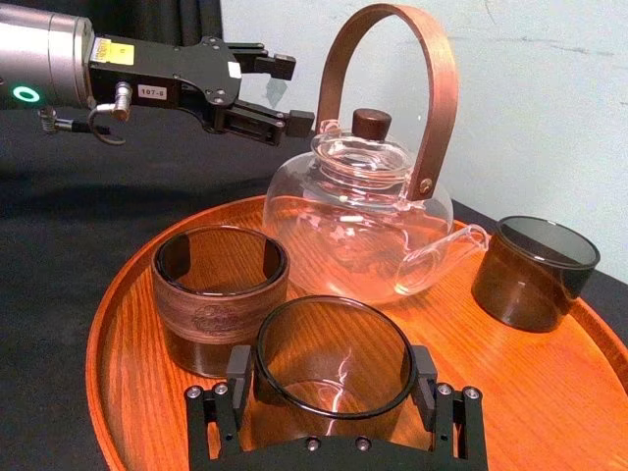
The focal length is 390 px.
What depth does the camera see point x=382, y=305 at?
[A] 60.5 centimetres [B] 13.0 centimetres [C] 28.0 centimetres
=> C
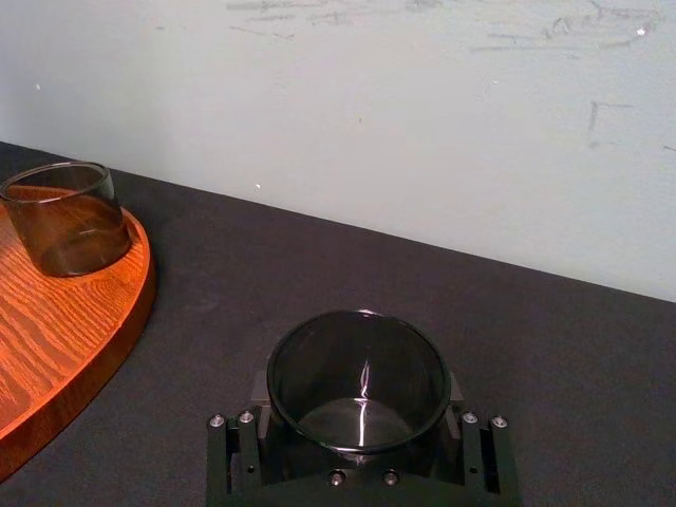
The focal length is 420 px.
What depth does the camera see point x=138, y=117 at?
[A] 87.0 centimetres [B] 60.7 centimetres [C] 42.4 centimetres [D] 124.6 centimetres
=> C
